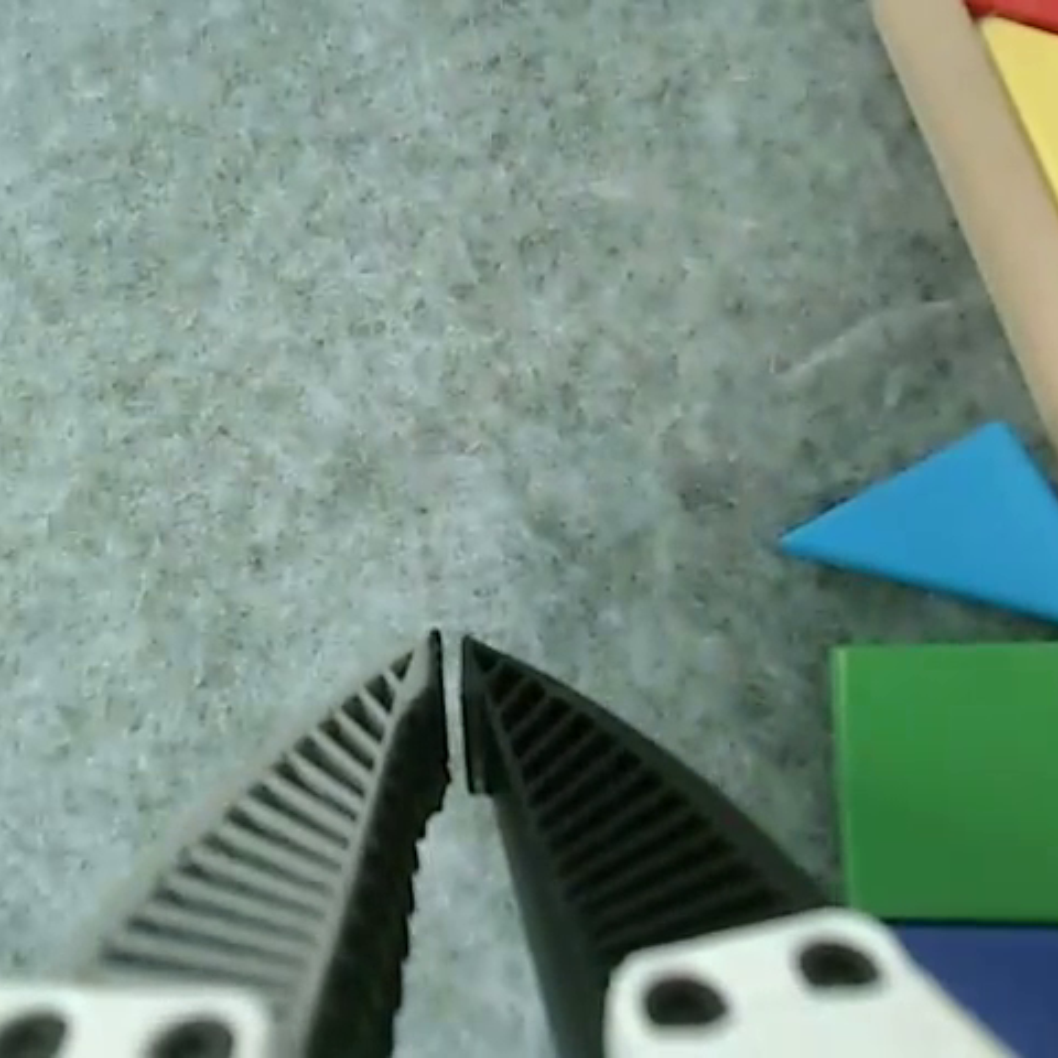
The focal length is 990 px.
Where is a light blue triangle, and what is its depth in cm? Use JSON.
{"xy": [970, 541], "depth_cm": 13.3}
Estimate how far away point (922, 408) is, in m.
0.143
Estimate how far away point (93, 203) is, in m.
0.182
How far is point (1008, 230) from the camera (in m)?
0.141
